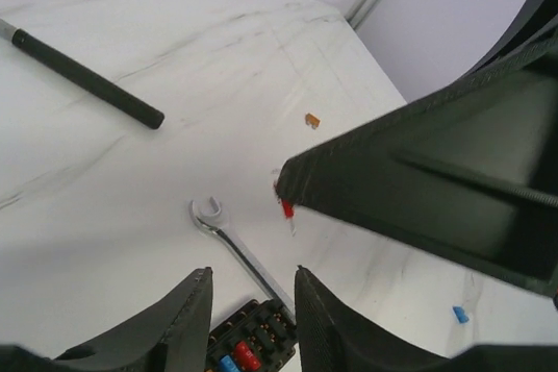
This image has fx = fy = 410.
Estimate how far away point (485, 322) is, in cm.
48.0
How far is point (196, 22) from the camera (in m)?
0.507
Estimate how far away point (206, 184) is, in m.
0.369
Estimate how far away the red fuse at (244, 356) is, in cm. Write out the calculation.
Physical span ≈ 1.8 cm
Endpoints: (236, 345), (254, 370)
Span in pixels = √((254 − 236)² + (370 − 345)²) = 31 px
Depth = focal length × physical span ÷ span in pixels = 410 × 1.8 ÷ 31 = 23.8 cm
